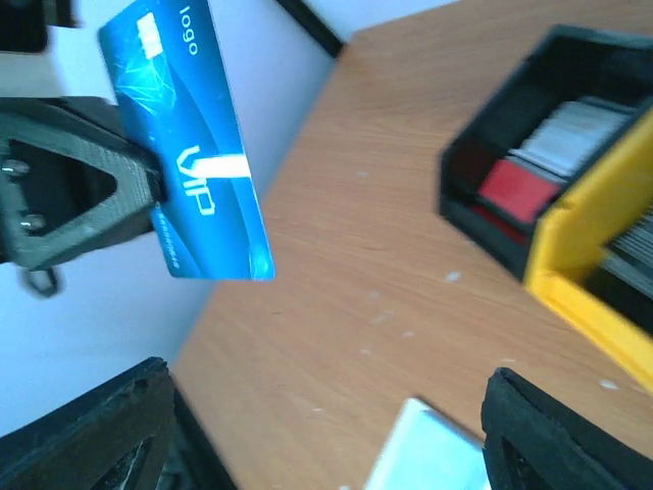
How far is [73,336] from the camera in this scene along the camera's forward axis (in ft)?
2.152

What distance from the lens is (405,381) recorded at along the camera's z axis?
0.376 m

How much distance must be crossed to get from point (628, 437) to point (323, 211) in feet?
1.354

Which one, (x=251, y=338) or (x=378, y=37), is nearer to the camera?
(x=251, y=338)

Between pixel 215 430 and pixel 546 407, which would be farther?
pixel 215 430

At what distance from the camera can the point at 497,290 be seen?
35.0 cm

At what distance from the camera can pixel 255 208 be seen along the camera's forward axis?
11.3cm

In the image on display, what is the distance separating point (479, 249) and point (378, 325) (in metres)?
0.130

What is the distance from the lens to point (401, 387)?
0.376 metres

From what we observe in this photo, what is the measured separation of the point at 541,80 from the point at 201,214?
0.329 meters

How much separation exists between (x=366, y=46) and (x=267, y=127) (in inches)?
9.11

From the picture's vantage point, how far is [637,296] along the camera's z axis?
265mm

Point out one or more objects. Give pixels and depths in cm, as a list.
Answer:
- red card [511, 186]: 35.4 cm
- glossy blue card [188, 152]: 12.0 cm

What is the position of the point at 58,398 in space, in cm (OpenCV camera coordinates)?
(-45.2, 26.3, 66.7)

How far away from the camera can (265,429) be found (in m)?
0.475

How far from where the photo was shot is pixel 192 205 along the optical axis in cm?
12.6

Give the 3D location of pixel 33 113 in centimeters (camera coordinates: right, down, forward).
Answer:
(-10.4, -4.6, 14.0)

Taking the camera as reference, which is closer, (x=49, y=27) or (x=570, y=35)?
(x=49, y=27)
